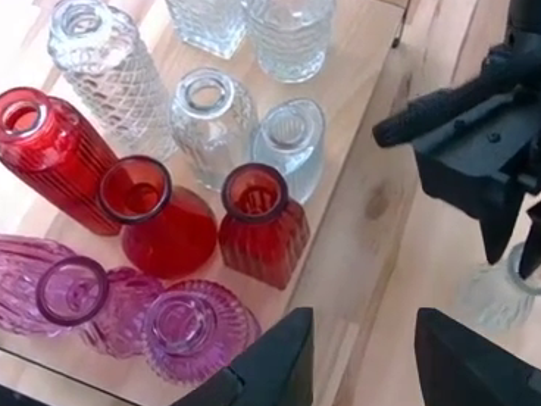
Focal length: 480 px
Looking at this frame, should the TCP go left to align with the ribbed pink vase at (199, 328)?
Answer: yes
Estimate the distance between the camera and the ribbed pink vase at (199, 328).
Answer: 237 mm
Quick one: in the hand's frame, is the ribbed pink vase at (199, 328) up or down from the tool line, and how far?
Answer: down: 64 mm
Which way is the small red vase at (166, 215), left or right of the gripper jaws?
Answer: left
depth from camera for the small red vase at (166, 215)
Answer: 302 mm
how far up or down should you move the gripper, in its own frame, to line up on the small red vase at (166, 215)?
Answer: down: 29 mm
